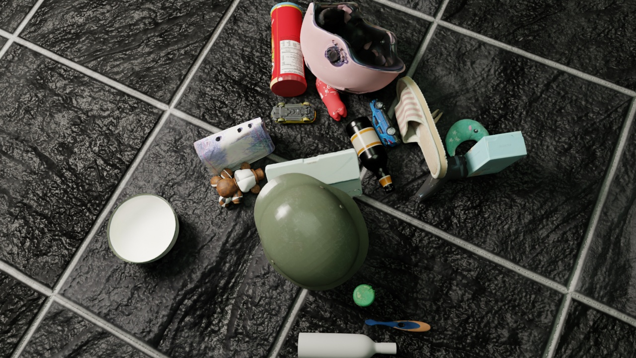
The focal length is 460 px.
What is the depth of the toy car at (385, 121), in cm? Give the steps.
Edges: (371, 101), (393, 146)
Physical size parallel to the image plane: about 11.7 cm
Size in pixels = sqrt((393 - 371)^2 + (146 - 101)^2) = 50 px
Distance from the camera = focal length * physical size / size in pixels = 460 * 11.7 / 50 = 107.6 cm
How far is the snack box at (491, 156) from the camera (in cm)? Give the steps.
Edges: (465, 158), (526, 149)
Physical size parallel to the image plane: about 13.0 cm
Size in pixels = sqrt((526 - 465)^2 + (158 - 149)^2) = 62 px
Distance from the camera = focal length * physical size / size in pixels = 460 * 13.0 / 62 = 96.5 cm
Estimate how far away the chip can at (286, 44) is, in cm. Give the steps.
Edges: (287, 2), (287, 97)
Physical size parallel to the image plane: about 23.1 cm
Size in pixels = 97 - 2 = 95 px
Distance from the camera = focal length * physical size / size in pixels = 460 * 23.1 / 95 = 111.9 cm
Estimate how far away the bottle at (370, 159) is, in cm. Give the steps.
Edges: (353, 119), (392, 191)
Physical size parallel to the image plane: about 18.5 cm
Size in pixels = sqrt((392 - 353)^2 + (191 - 119)^2) = 82 px
Distance from the camera = focal length * physical size / size in pixels = 460 * 18.5 / 82 = 103.8 cm
